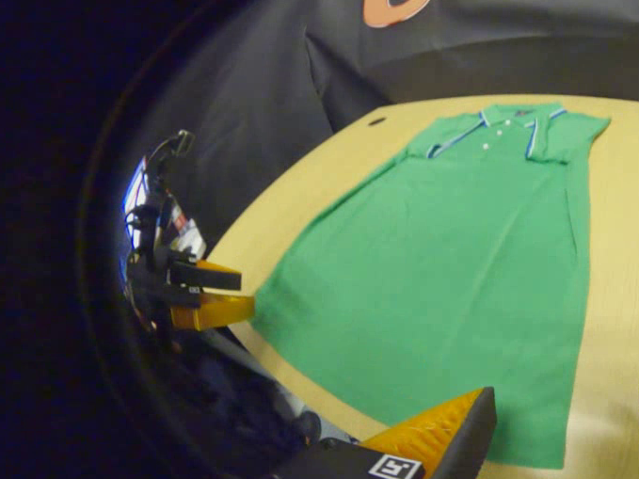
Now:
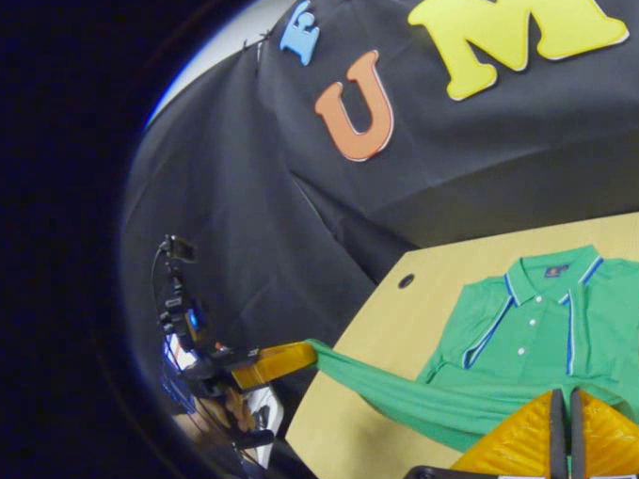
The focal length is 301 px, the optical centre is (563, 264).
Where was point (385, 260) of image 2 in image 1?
[353, 115]
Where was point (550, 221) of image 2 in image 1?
[524, 93]
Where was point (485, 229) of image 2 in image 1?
[464, 92]
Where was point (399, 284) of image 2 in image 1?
[369, 124]
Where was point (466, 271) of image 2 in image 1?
[439, 112]
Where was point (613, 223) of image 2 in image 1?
[577, 101]
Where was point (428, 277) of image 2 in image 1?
[399, 118]
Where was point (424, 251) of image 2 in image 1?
[397, 106]
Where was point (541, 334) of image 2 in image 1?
[505, 138]
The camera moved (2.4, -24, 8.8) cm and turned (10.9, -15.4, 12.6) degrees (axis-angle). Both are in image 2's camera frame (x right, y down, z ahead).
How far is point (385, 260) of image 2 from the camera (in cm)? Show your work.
Match in image 1: (353, 115)
Lens distortion: too large to triangulate
Depth by eye: about 90.5 cm
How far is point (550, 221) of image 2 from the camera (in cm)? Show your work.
Match in image 1: (524, 93)
Lens distortion: too large to triangulate
Depth by eye: about 64.9 cm
